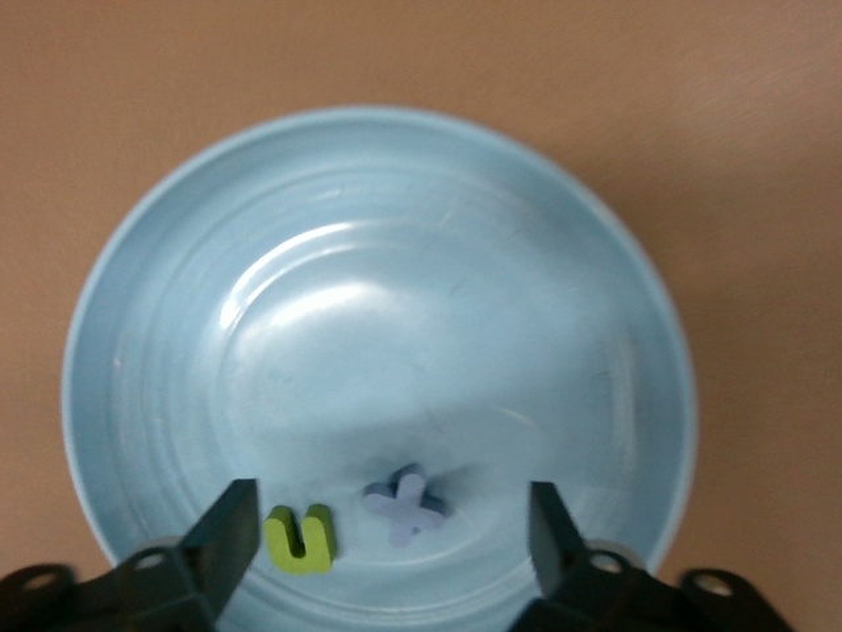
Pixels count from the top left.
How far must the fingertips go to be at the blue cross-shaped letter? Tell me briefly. About 1.9 cm from the blue cross-shaped letter.
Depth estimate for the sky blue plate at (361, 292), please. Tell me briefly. Roughly 17.4 cm.
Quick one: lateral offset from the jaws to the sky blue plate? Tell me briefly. Should be 1.2 cm to the left.
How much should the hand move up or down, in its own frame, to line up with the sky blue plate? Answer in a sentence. Move 7.1 cm up.
